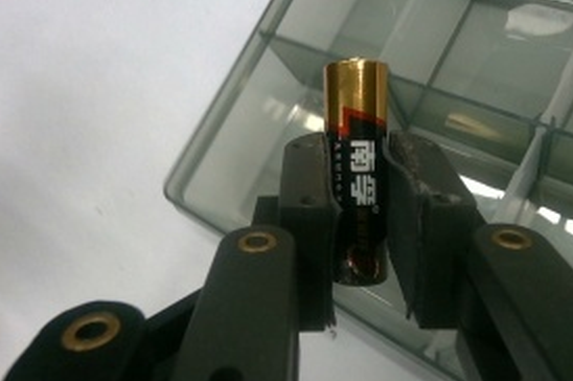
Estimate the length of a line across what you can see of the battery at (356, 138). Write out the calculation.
True size ≈ 4.5 cm
Endpoints: (356, 59), (356, 283)
Apparent size = 283 - 59 = 224 px
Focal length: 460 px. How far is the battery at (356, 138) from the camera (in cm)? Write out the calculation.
Depth = focal length · true size / apparent size = 460 · 4.5 / 224 = 9.2 cm
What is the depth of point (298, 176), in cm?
8.4
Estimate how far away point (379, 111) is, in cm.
8.9
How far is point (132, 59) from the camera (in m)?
0.242
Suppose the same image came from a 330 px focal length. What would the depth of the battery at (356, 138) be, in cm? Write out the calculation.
Depth = focal length · true size / apparent size = 330 · 4.5 / 224 = 6.6 cm
